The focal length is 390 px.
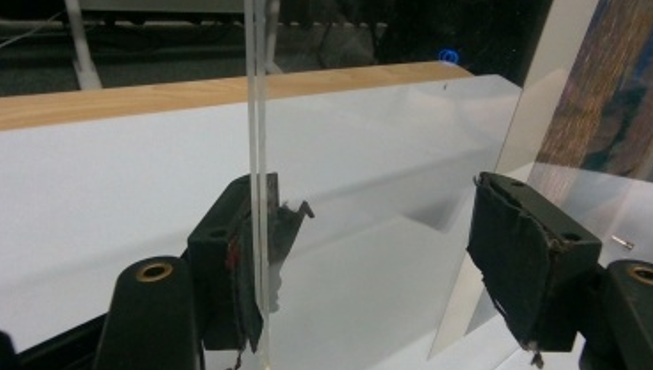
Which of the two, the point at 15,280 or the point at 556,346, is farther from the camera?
the point at 15,280

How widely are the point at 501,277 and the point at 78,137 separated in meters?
0.313

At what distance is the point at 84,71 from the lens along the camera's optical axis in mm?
1474

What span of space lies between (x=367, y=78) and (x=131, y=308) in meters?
0.061

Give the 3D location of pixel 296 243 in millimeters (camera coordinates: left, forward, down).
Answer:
(7, 88, 13)

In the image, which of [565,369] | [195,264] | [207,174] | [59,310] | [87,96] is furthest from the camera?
[87,96]

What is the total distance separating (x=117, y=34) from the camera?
5.915 ft

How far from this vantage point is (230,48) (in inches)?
79.37

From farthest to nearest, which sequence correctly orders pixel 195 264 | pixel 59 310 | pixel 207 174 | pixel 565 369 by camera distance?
pixel 207 174
pixel 565 369
pixel 59 310
pixel 195 264

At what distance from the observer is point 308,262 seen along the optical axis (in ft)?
0.301

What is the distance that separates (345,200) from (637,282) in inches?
2.24

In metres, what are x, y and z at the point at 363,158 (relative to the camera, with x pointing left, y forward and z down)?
(-0.009, 0.089, -0.006)

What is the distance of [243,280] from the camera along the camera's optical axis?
0.258 ft

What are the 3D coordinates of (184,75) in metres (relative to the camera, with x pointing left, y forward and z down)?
(0.619, 1.710, -0.481)

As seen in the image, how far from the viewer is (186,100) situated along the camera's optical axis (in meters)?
0.396

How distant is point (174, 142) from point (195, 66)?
1.643 meters

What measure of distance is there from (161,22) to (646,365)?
2.268 m

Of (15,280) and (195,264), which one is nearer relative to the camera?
(195,264)

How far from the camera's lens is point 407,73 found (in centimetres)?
8.5

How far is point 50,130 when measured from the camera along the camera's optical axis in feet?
0.965

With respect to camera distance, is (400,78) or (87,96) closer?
(400,78)

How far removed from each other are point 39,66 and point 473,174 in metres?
1.874

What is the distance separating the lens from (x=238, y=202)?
8.5 cm
